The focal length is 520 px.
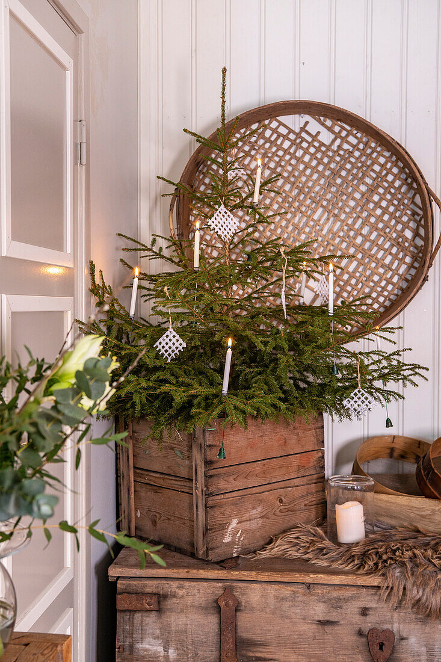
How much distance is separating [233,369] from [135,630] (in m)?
0.63

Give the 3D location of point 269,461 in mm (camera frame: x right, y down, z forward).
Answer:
(119, 320, 1282)

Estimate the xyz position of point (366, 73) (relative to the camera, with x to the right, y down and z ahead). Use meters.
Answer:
(0.45, -0.79, 1.62)

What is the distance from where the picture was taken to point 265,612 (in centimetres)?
115

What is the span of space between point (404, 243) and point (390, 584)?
0.94 m

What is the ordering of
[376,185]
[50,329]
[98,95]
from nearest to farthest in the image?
[50,329], [98,95], [376,185]

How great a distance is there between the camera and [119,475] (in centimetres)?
138

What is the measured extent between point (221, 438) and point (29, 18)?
2.91 feet

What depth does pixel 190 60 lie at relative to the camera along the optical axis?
5.45 ft

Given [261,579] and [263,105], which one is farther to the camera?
[263,105]

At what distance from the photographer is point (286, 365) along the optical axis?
3.90 ft

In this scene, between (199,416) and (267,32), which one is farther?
(267,32)

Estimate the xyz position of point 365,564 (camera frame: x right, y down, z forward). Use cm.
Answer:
(32, 52, 117)

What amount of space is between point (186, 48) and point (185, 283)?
3.15 ft

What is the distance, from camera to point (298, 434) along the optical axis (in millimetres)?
1354

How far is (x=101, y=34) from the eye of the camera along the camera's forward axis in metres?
1.31

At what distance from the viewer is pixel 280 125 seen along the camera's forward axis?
160 centimetres

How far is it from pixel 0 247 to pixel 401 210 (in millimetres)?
1197

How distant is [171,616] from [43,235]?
0.86 m

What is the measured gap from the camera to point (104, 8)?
133cm

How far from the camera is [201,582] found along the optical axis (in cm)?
116

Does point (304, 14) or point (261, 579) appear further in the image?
point (304, 14)

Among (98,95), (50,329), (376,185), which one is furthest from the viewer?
(376,185)
